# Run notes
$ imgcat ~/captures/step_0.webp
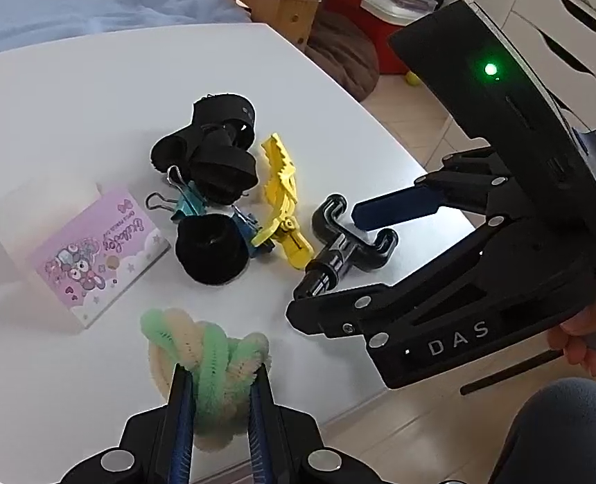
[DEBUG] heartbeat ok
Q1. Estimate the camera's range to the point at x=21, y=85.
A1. About 26.9 cm.

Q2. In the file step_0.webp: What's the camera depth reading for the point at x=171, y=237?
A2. Approximately 21.8 cm.

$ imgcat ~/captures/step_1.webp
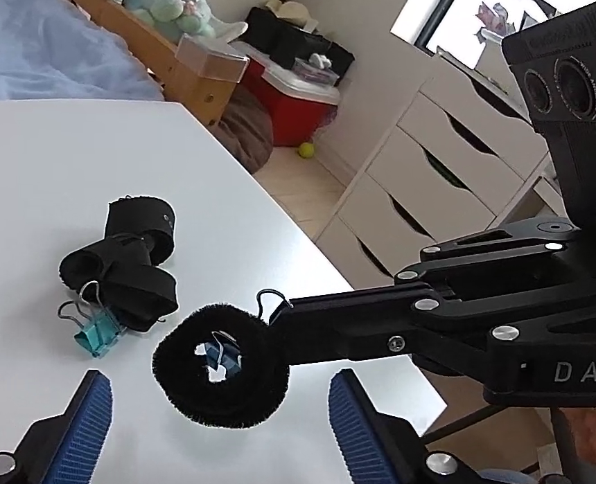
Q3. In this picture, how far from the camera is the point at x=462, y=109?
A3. It's about 87.3 cm away.

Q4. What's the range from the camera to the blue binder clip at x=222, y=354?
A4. Somewhere near 11.1 cm.

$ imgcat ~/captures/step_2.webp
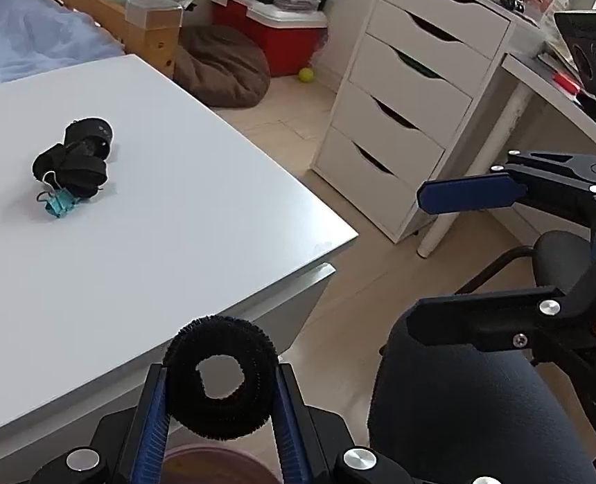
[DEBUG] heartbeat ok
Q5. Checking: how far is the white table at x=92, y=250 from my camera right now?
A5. Somewhere near 26.8 cm.

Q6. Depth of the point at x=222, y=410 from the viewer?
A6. 10.5 cm.

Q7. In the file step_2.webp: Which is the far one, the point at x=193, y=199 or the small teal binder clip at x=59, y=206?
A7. The point at x=193, y=199, I'd say.

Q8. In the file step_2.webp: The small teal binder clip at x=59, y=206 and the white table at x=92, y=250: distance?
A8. Around 4.7 cm.

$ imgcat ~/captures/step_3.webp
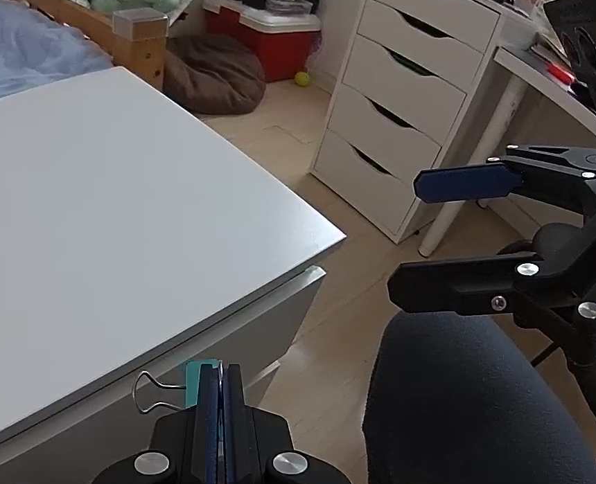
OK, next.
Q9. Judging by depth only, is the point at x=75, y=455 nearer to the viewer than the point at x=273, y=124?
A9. yes

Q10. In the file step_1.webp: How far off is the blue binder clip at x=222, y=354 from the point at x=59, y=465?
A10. Looks like 5.3 cm.

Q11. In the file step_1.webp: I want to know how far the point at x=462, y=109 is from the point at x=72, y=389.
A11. It's about 92.8 cm.

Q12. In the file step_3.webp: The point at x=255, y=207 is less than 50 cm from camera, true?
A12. yes

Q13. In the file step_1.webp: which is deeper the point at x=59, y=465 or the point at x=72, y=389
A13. The point at x=72, y=389 sits farther back.

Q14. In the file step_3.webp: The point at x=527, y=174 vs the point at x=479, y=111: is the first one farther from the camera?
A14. no

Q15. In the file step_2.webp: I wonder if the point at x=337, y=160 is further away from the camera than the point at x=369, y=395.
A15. yes

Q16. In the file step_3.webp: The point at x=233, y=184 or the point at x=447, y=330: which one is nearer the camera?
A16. Pretty sure it's the point at x=447, y=330.

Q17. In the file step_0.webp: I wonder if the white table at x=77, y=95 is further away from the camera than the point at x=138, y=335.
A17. yes

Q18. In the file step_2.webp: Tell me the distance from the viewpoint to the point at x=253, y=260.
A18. Maybe 30.8 cm.

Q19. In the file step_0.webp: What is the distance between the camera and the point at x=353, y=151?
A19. Looks like 31.6 cm.

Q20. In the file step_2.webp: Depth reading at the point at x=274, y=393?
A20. The depth is 11.3 cm.

